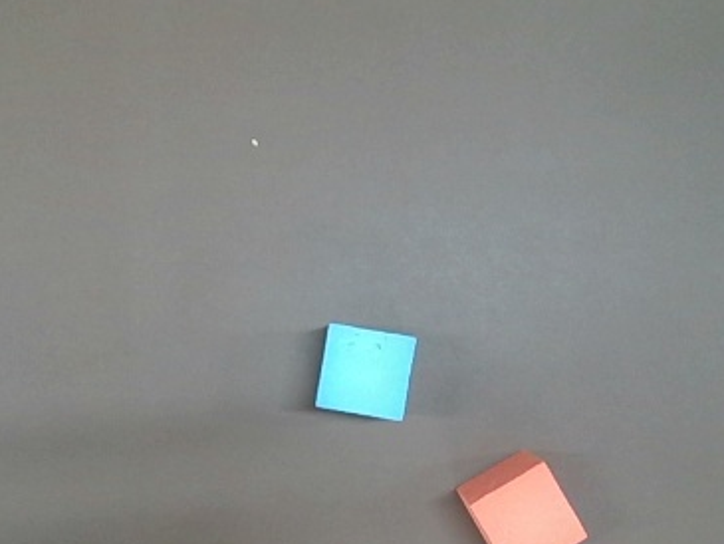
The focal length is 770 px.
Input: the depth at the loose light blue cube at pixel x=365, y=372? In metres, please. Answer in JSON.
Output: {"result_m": 0.53}
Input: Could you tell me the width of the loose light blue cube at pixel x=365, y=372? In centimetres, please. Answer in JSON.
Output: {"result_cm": 6}
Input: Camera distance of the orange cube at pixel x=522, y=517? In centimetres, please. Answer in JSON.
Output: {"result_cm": 53}
